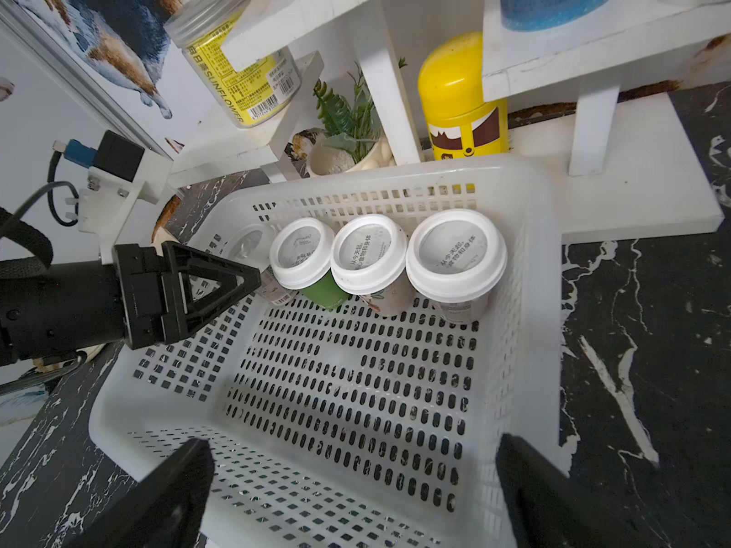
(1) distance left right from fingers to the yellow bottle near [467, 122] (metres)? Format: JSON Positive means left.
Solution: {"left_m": -0.096}
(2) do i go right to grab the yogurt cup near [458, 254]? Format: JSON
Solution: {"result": true}
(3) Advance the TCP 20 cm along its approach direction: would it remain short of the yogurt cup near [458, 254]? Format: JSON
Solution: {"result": false}
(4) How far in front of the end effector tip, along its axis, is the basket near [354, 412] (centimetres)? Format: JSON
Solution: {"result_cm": 13.3}
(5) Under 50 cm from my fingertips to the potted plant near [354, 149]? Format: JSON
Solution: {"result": true}
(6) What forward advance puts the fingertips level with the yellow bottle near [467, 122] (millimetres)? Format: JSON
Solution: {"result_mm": 237}
